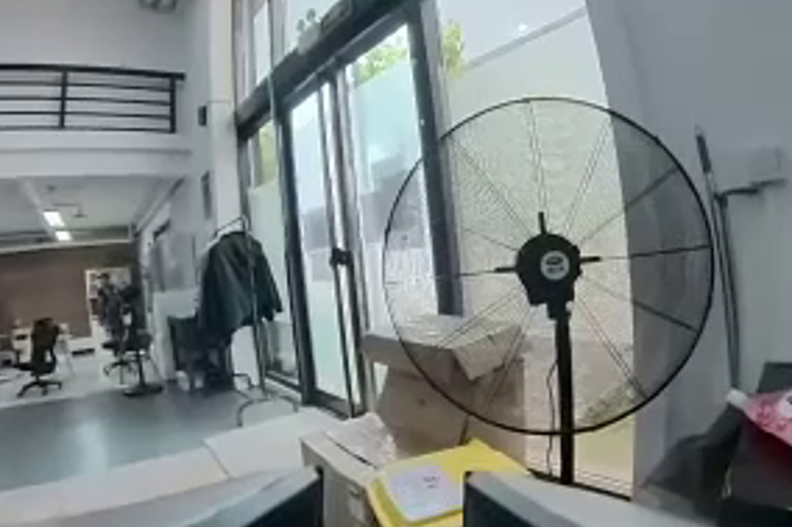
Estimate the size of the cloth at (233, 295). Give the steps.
Real span ≈ 64.3 cm
Opposite edges: (210, 248), (247, 323)
Span in the image = sqrt((247 - 210)^2 + (323 - 248)^2) = 84 px
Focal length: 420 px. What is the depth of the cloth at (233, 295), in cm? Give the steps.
Distance from the camera = focal length * real span / span in the image = 420 * 64.3 / 84 = 321.5 cm
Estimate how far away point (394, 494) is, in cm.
93.0
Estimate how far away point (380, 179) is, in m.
2.376
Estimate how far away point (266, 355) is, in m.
4.029
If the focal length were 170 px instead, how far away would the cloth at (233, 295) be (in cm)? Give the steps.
Distance from the camera = focal length * real span / span in the image = 170 * 64.3 / 84 = 130.1 cm
